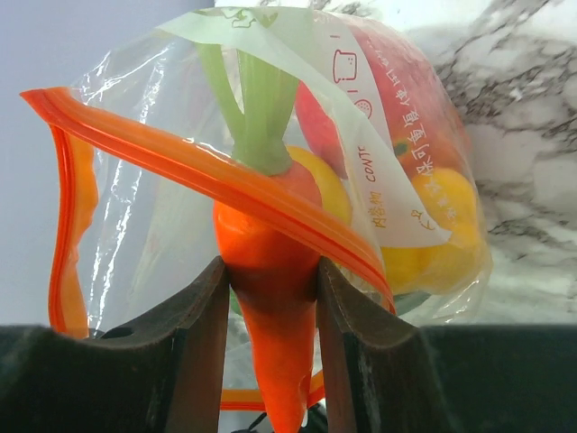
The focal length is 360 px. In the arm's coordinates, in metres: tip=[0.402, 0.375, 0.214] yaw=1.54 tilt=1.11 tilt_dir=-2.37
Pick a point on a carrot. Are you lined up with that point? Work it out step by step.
Carrot: pixel (271, 266)
Spot straight below the gripper: (501, 213)
Offset right in the picture ≈ 0.020 m (as if seen from straight overhead; perspective puts the point's pixel left of the landing spot)
Offset up in the picture ≈ 0.009 m (as if seen from straight overhead; perspective puts the point's pixel below the landing spot)
Picture right, in the arm's axes = (cos(yaw), sin(yaw)) = (cos(1.54), sin(1.54)) = (0.031, 1.000)
Picture up, in the arm's axes = (-sin(yaw), cos(yaw)) = (-1.000, 0.031)
Move = offset right × picture right + offset up × picture up = 0.020 × (0.031, 1.000) + 0.009 × (-1.000, 0.031) = (-0.008, 0.020) m
New position = tip + move = (0.402, 0.375) + (-0.008, 0.020) = (0.394, 0.395) m
Distance to move = √((-0.008)² + 0.020²) = 0.022 m
Lined up (within 0.02 m)? 0.022 ≥ 0.02, so no
